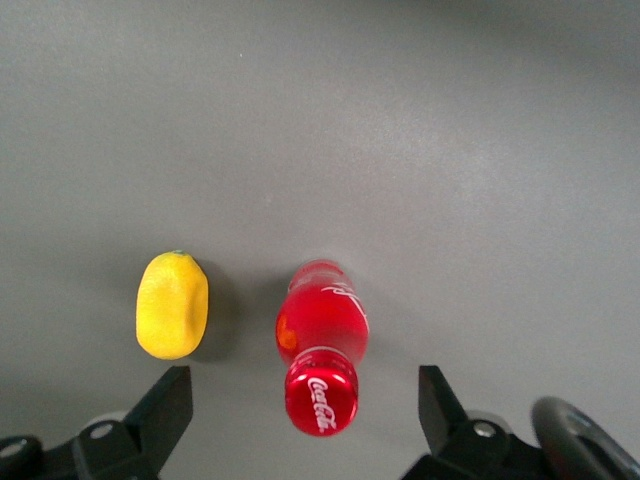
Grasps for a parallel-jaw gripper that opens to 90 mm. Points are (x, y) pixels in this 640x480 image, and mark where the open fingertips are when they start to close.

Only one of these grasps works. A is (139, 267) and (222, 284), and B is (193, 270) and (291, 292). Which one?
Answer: A

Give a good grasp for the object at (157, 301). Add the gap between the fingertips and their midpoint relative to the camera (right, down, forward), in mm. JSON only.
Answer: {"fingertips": [[129, 287], [227, 312]], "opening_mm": 75, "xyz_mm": [-110, 45, 288]}

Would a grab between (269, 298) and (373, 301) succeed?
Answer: No

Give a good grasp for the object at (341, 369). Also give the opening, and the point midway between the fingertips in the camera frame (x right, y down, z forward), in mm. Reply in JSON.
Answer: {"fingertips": [[262, 367], [378, 362]], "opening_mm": 47, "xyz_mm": [-2, 50, 155]}

